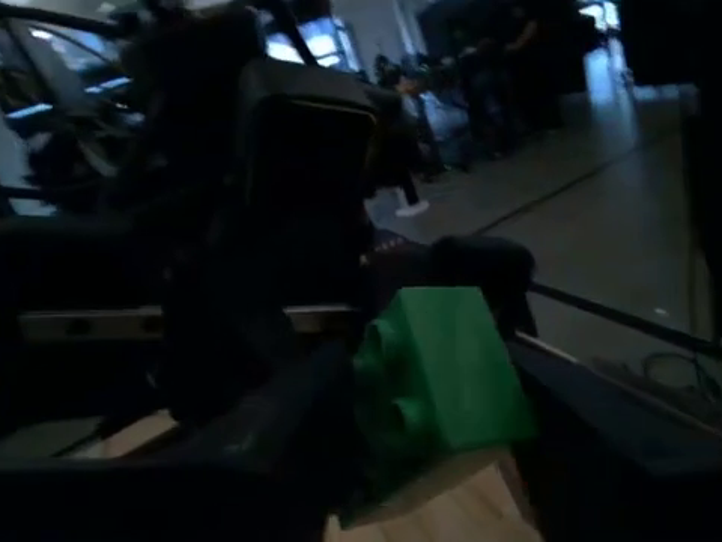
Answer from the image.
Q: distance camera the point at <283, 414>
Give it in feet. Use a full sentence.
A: The point at <283, 414> sits 0.2 ft from the camera.
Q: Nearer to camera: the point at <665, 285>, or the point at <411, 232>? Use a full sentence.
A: Depth-wise, of the point at <665, 285> and the point at <411, 232>, the nearer is the point at <665, 285>.
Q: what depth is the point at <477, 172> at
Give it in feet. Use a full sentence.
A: In this image, the depth of the point at <477, 172> is roughly 13.8 ft.
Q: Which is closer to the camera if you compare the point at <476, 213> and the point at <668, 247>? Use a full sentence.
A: Between the point at <476, 213> and the point at <668, 247>, the one closer to the camera is the point at <668, 247>.
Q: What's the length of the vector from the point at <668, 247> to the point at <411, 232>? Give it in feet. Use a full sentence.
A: Taking depth into account, the point at <668, 247> and the point at <411, 232> are 5.4 ft apart.
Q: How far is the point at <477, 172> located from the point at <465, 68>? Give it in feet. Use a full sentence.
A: The point at <465, 68> lies at a distance from the point at <477, 172> of about 2.8 ft.
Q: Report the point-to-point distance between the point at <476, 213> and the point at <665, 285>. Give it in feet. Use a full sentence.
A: Between the point at <476, 213> and the point at <665, 285>, the distance is 5.0 ft.
